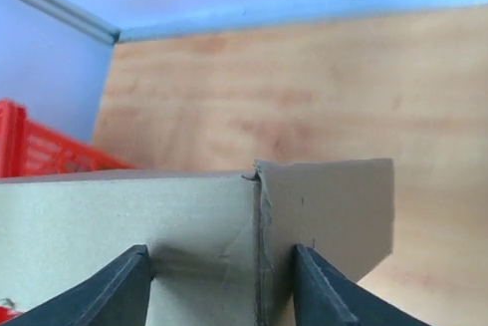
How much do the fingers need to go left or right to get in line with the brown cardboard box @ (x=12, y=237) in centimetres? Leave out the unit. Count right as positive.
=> -9
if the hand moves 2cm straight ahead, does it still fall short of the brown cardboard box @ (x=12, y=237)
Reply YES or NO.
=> YES
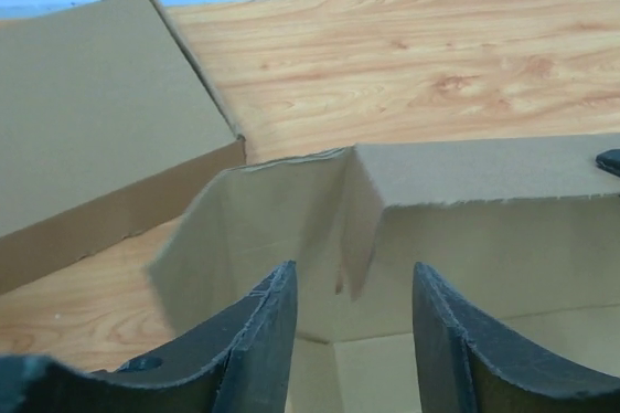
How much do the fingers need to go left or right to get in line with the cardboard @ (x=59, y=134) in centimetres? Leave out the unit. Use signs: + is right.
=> -21
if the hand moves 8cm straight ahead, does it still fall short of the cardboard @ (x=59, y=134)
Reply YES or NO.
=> YES
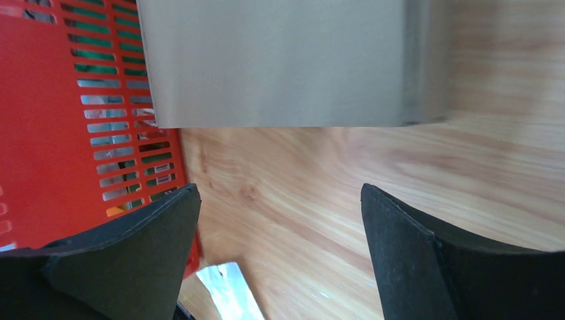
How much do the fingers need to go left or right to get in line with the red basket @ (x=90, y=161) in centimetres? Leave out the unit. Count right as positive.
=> -19
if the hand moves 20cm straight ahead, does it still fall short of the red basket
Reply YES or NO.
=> NO
